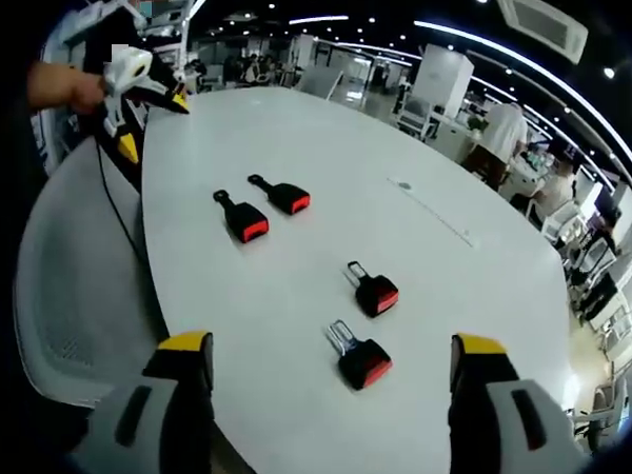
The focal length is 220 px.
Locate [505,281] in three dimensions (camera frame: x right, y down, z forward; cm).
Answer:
(43.5, 10.3, 36.9)

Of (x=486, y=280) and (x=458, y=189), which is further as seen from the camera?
(x=458, y=189)

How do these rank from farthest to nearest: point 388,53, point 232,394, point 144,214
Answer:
point 388,53, point 144,214, point 232,394

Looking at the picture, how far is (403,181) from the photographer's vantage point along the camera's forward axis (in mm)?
596

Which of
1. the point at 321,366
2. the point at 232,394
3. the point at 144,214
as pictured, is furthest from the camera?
the point at 144,214

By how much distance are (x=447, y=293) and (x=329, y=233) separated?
0.23 m

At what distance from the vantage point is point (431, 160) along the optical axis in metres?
0.83

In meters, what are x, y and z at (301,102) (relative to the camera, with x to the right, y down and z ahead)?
(-0.091, -0.829, 1.196)

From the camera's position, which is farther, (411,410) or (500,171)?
(500,171)

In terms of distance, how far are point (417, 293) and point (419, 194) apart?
1.121 ft

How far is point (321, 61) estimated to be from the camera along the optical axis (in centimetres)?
471.6

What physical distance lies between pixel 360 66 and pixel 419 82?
77.41 inches

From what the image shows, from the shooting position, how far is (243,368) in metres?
0.20

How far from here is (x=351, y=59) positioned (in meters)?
4.65

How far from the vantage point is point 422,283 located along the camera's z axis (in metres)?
0.33

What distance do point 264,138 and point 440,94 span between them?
485.7 centimetres

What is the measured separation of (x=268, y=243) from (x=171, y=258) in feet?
0.51

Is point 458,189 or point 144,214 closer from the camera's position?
point 144,214

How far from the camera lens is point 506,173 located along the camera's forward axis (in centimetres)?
191.6

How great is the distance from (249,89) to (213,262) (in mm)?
1773

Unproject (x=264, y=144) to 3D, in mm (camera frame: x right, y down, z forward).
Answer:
(-153, -275, 615)

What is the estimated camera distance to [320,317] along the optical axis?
0.877 ft

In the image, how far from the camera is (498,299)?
1.078ft
